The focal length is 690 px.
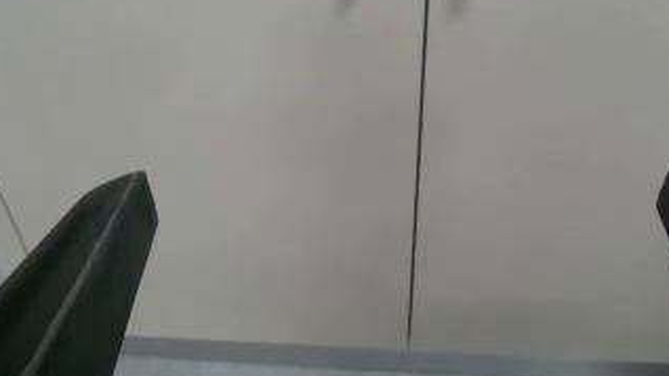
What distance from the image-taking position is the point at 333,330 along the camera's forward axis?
0.755 m

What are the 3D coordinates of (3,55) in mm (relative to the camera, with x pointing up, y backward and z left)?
(109, -574, 275)

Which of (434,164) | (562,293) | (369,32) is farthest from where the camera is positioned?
(562,293)

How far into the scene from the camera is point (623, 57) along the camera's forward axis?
1.686 ft

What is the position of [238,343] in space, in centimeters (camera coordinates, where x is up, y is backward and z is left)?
(-19.5, -84.0, 12.0)

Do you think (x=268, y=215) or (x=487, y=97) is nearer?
(x=487, y=97)

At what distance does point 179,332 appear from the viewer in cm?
78.4

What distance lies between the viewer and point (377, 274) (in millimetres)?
691

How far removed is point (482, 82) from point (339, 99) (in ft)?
0.383

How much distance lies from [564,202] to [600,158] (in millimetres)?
55

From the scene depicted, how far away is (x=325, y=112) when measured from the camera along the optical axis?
0.574 meters

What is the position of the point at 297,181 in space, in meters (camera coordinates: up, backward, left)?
(0.005, -0.624, 0.034)

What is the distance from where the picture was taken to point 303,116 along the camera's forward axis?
0.579m

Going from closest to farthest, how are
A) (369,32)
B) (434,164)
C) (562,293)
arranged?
(369,32), (434,164), (562,293)

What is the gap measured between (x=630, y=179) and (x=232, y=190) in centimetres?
35.9

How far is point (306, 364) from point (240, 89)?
42.0 centimetres

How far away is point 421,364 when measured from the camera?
83.4 centimetres

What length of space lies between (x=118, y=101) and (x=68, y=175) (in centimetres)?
10.9

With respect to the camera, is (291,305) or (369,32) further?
(291,305)

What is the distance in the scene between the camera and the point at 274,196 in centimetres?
63.9

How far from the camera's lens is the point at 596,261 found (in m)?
0.650

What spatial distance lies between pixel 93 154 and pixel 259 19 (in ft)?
0.711

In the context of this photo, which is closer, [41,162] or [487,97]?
[487,97]
